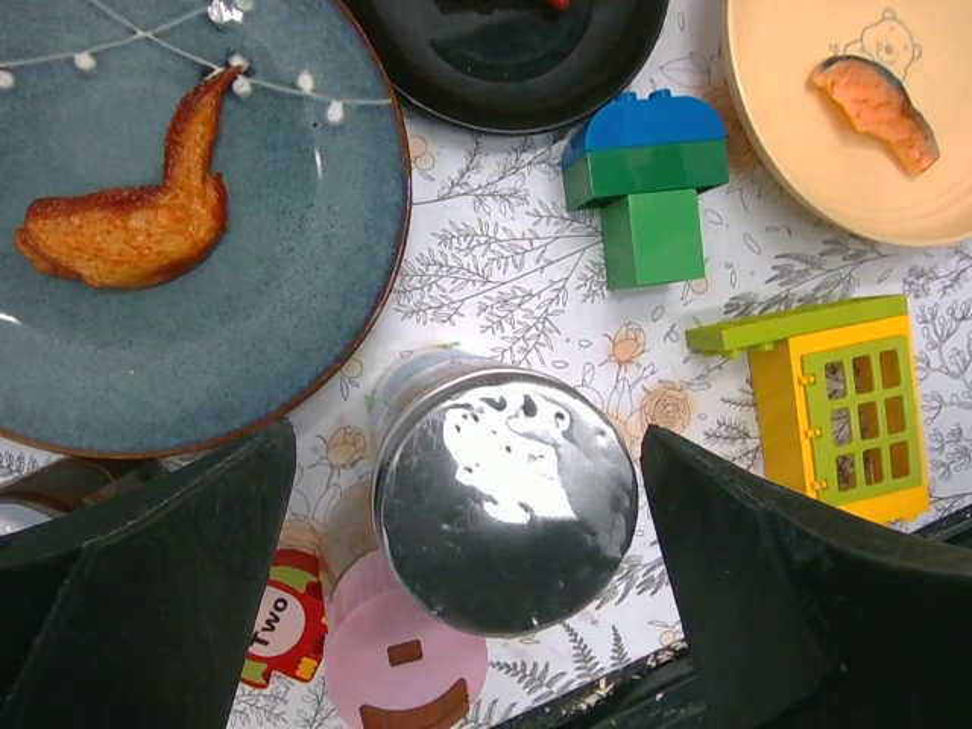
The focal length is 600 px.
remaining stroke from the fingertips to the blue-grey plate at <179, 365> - 0.072 metres
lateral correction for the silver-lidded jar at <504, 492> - 0.008 metres to the right
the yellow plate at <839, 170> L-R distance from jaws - 0.182 metres to the right
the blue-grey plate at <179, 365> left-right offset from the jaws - 0.118 metres to the left
